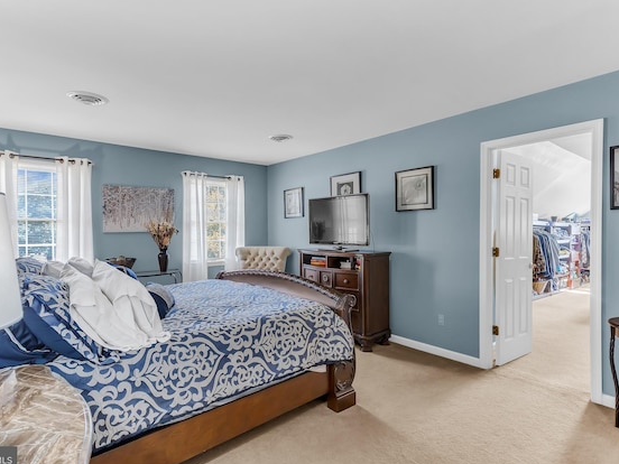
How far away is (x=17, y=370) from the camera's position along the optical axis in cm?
142

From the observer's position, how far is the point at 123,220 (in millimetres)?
4610

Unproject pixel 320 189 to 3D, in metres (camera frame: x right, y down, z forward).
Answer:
(0.15, -0.62, 5.27)

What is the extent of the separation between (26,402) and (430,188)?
12.1 feet

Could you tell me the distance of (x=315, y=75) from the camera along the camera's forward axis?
2673mm

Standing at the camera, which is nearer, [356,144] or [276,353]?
[276,353]

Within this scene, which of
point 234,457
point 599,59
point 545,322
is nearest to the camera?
point 234,457

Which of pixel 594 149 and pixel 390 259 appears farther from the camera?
pixel 390 259

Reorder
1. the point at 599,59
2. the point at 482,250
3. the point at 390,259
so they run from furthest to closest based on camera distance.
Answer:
the point at 390,259 > the point at 482,250 > the point at 599,59

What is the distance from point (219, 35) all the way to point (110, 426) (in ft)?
7.01

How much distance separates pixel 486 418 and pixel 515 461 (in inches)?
18.1

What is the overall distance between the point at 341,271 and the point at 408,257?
79cm

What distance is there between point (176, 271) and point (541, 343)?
4.73 m

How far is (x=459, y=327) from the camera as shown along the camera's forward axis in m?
3.68

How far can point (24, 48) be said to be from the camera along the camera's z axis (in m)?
2.17

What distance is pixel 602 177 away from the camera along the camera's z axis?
273cm

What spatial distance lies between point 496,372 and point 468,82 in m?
2.60

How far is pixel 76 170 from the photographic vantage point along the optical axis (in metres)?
4.19

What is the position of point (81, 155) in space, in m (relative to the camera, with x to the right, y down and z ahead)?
(-2.83, -0.95, 4.31)

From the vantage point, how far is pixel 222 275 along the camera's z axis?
4.02 metres

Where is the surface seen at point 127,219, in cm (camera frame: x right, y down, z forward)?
(-242, -17, 464)

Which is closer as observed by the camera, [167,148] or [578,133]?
[578,133]

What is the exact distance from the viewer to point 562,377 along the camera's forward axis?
3273mm
